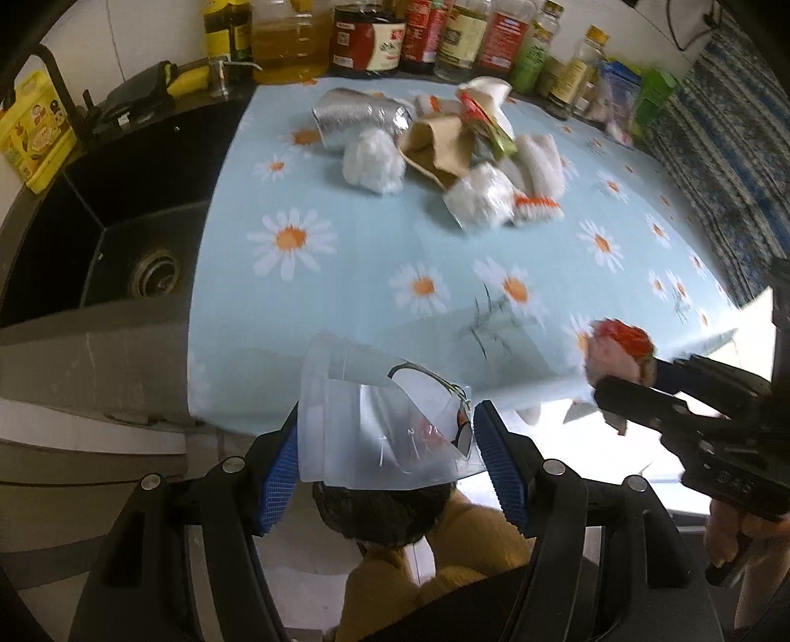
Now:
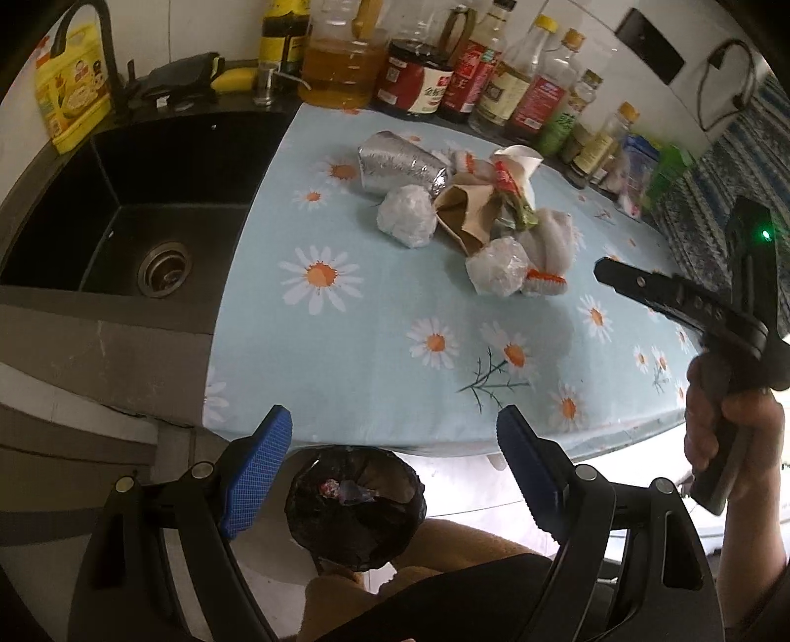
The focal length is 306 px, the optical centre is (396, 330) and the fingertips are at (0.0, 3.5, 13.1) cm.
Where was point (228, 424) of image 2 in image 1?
[214, 408]
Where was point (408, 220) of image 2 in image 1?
[371, 165]
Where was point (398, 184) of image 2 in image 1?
[357, 133]
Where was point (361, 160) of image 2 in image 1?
[317, 120]
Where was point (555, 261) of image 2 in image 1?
[543, 185]
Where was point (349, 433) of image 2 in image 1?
[338, 397]
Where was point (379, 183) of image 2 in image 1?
[340, 139]
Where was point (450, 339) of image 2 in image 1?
[439, 281]
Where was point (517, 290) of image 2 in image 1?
[507, 220]
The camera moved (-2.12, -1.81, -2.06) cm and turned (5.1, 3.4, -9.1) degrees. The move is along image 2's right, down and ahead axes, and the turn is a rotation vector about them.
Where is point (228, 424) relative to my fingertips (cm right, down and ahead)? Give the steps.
Same point in image 1: (214, 408)
Lens distortion: too large to triangulate
Depth by eye: about 17.0 cm
Right of the camera: about -10.9 cm
Down from the camera: about 6.1 cm
From the fingertips = (right, down, depth) - fingertips = (-10.9, 6.1, 17.0) - (0.0, 3.5, 13.1) = (-10.9, 2.6, 3.9) cm
Is that point where the fingertips would close? no
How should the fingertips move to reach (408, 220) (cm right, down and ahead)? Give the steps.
Same point in image 1: (371, 165)
Lens distortion: large, but it mostly cancels out here
Without the rotation = (371, 165) rotated by (-5.1, -3.4, 9.1) degrees = (378, 195)
Parallax in x = 378 - 408 = -30 px
Pixels from centre = 378 - 396 = -18 px
Depth = (focal length * move right - pixels from centre * move ahead) / parallax = (306 * (-2.12) - (-18) * (-2.06)) / (-30) = (-648.72 - 37.08) / (-30) = -685.8 / (-30) = 22.9 cm
Right of the camera: about 0.9 cm
Down from the camera: about -8.6 cm
From the fingertips = (right, down, depth) - fingertips = (0.9, -8.6, 22.9) - (0.0, 3.5, 13.1) = (0.9, -12.1, 9.8) cm
Is that point where the fingertips would close? no
